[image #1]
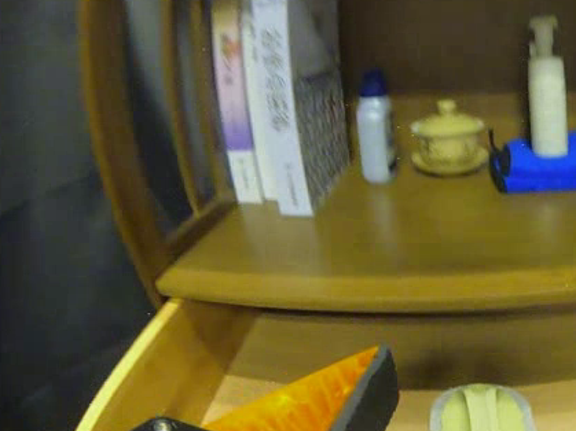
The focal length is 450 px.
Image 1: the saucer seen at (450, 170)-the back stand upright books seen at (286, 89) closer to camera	The back stand upright books.
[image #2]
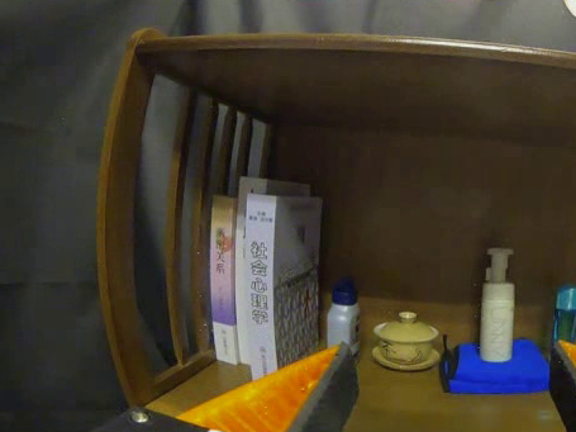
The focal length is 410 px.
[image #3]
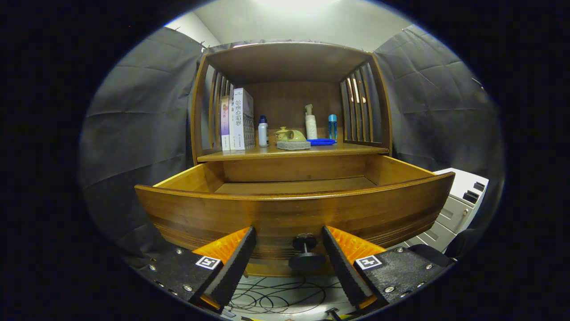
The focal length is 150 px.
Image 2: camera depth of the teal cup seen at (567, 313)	40.6 centimeters.
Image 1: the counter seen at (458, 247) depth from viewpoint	32.5 centimeters.
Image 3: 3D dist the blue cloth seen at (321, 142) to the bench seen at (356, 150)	18.0 centimeters.
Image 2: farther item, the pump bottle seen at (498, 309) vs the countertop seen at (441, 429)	The pump bottle.
